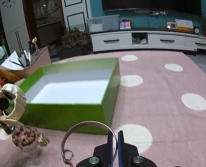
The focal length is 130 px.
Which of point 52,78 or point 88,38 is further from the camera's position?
point 88,38

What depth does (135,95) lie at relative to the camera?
12.13 inches

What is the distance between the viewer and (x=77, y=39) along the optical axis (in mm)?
2030

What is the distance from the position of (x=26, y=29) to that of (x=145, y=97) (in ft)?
9.399

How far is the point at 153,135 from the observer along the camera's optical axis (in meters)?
0.199

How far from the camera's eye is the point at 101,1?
5.975 ft

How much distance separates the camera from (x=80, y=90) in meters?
0.368

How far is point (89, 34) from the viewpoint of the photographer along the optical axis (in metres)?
1.956

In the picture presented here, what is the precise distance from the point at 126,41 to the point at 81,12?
95.4cm

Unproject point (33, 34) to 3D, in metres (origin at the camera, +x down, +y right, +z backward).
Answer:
(-1.116, -1.527, -2.387)

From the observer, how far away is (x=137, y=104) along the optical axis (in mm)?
279

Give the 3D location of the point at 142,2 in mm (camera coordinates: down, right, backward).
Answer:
(-1323, 576, -1676)

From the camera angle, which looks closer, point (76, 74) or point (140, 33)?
point (76, 74)

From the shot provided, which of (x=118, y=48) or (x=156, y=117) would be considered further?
(x=118, y=48)

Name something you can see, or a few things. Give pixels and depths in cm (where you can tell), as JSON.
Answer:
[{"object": "thin silver bangle", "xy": [84, 123]}, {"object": "small ring", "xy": [68, 153]}, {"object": "cream watch", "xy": [14, 100]}, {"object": "white TV cabinet", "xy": [151, 40], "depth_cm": 173.5}]

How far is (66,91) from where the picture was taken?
37.6 centimetres

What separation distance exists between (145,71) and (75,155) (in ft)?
1.097

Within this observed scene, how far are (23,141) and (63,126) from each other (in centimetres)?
10.7
